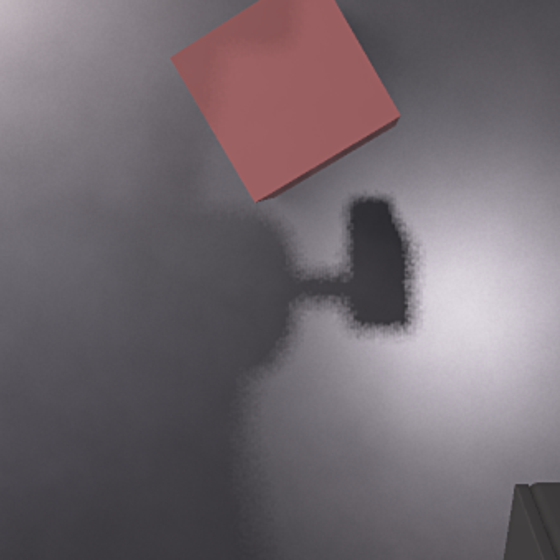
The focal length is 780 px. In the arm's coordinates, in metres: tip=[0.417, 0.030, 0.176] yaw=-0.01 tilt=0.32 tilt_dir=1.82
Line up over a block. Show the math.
Block: at (286, 86)
Spot straight below the gripper: (310, 313)
Error right in the image ~ -0.005 m
Error up in the image ~ 0.067 m
Image right, in the arm's axes = (cos(yaw), sin(yaw)) = (cos(-0.01), sin(-0.01)) = (1.000, -0.010)
Image up, in the arm's axes = (-sin(yaw), cos(yaw)) = (0.010, 1.000)
Move = error right * image right + error up * image up = -0.005 * (1.000, -0.010) + 0.067 * (0.010, 1.000) = (-0.004, 0.067) m
Target = tip + move = (0.417, 0.030) + (-0.004, 0.067) = (0.413, 0.097) m
Distance to move = sqrt((-0.004)**2 + 0.067**2) = 0.067 m
Lined up before moving (within 0.02 m)? 0.067 >= 0.02, so no
